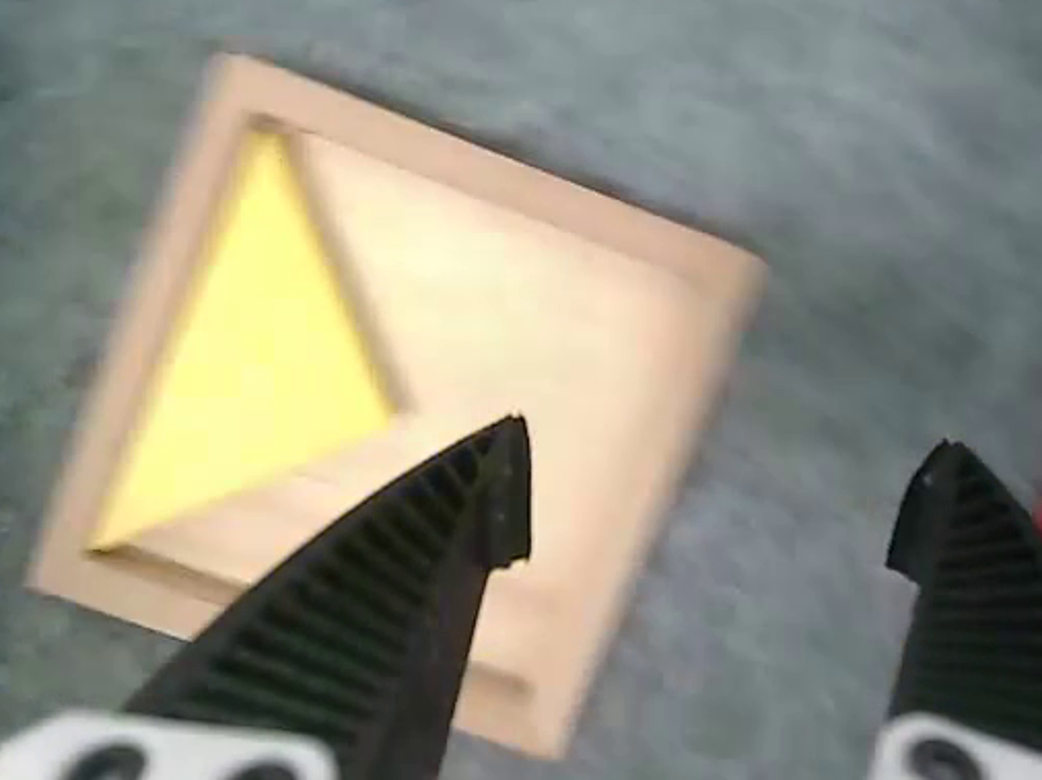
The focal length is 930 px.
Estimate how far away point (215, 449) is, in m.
0.199
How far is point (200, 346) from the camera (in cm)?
19.8
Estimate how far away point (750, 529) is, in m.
0.216
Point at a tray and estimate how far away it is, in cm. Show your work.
Location: (717, 280)
Edge pixels: (120, 314), (663, 516)
Apparent size = sqrt((663 - 120)**2 + (516 - 314)**2) = 579 px
Actual size ~ 12.6 cm
Depth = focal length * actual size / apparent size = 930 * 12.6 / 579 = 20.2 cm
